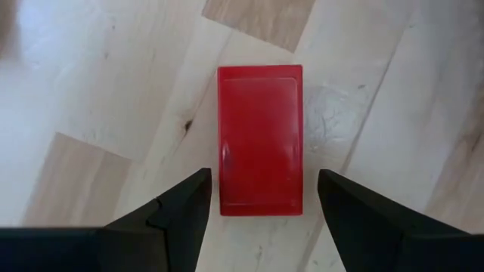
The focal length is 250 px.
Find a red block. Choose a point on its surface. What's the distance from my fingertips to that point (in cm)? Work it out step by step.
Where the fingertips would meet: pixel (266, 179), depth ≈ 10.9 cm
Red block: pixel (260, 140), depth ≈ 9.9 cm
Ahead = object depth - fingertip depth = 9.9 - 10.9 = -1.0 cm
Right of the fingertips ≈ -0.3 cm
Down from the fingertips ≈ -1.7 cm
Total distance = √(ahead² + right² + down²) = √((-1.0)² + (-0.3)² + (-1.7)²) = 2.0 cm
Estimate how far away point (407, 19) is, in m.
0.114
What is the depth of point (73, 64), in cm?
11.2
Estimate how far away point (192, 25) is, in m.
0.113
